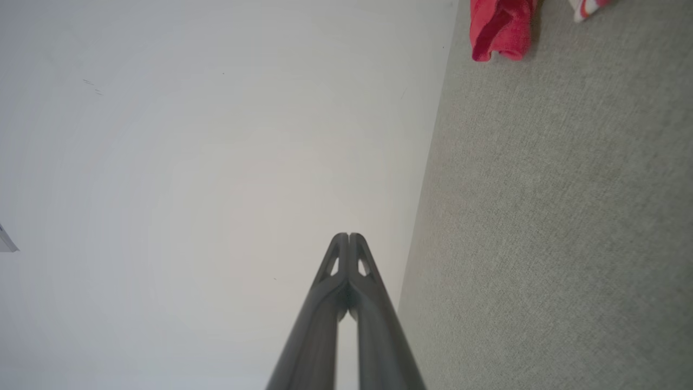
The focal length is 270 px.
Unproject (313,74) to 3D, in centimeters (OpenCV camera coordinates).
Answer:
(-6.1, -23.0, 50.7)

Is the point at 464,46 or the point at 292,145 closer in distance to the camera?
the point at 464,46

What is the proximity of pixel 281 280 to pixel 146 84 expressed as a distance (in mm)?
506

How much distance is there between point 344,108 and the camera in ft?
1.75

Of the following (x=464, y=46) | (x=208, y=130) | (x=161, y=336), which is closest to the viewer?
(x=464, y=46)

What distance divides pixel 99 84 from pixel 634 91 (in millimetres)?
705

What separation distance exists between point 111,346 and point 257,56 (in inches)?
34.31

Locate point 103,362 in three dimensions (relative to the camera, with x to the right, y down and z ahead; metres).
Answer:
(-0.705, 0.483, 0.739)

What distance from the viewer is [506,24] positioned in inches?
6.53

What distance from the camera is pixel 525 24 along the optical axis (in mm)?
159

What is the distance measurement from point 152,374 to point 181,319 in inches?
10.33

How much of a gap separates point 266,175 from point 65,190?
427 millimetres

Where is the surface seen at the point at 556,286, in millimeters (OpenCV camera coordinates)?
(122, 53, 152)

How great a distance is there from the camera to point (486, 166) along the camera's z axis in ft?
0.73

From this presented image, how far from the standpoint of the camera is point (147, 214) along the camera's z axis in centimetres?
58.3

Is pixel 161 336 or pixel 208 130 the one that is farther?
pixel 161 336

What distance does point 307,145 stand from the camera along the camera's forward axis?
0.56 metres

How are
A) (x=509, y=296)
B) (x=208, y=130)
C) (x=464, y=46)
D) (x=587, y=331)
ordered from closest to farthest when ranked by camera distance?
(x=587, y=331)
(x=509, y=296)
(x=464, y=46)
(x=208, y=130)

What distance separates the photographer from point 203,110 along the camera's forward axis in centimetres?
50.7

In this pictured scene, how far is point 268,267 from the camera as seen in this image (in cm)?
65.9

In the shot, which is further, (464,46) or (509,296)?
(464,46)

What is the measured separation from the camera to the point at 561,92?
149 mm

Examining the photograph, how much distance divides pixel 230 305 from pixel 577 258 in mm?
750
